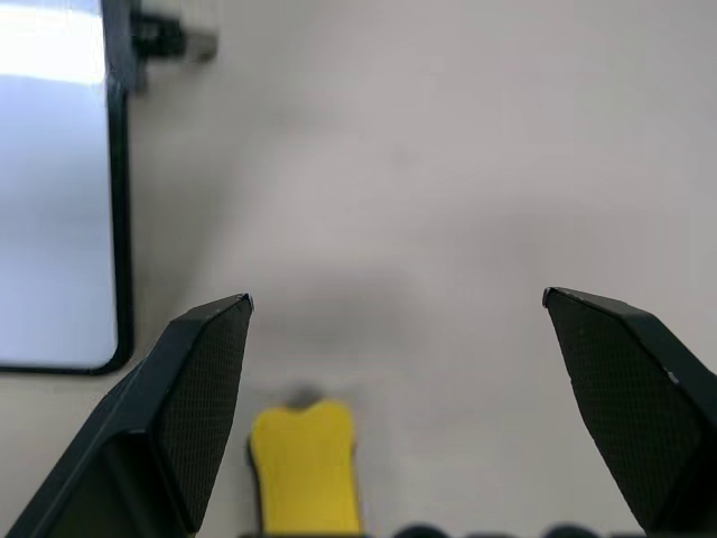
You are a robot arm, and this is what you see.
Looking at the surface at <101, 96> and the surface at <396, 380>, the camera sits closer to the surface at <101, 96>.
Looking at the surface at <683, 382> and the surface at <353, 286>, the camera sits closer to the surface at <683, 382>.
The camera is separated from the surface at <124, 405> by 6 centimetres.
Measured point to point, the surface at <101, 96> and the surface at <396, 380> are 14 centimetres apart.
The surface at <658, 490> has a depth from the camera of 7 centimetres.
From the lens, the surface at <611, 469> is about 8 centimetres away.
